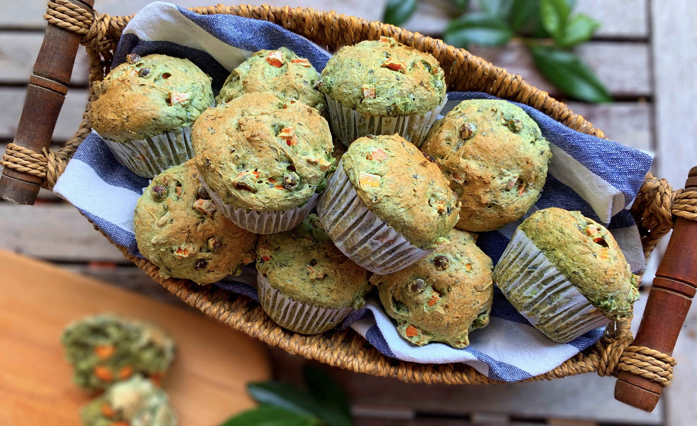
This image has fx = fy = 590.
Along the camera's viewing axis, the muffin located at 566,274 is 29.8cm out.
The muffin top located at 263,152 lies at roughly 26.0cm from the camera.
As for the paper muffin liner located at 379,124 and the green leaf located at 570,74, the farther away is the green leaf.
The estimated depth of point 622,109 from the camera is 47.4cm.
